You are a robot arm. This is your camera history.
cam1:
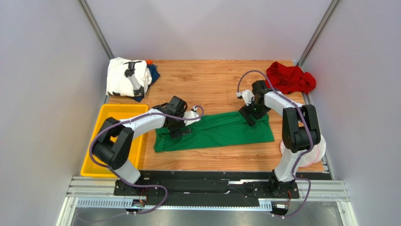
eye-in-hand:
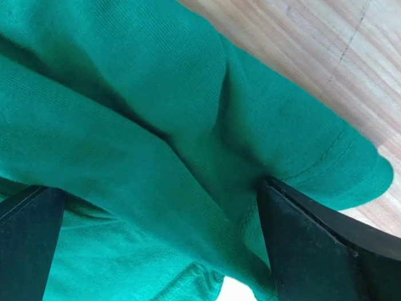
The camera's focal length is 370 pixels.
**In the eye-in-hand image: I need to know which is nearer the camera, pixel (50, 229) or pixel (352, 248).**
pixel (352, 248)

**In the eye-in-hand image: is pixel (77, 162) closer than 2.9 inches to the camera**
No

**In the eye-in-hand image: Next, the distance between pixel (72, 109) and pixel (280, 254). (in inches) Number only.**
3.3

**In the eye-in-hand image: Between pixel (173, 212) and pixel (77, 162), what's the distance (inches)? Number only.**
1.6

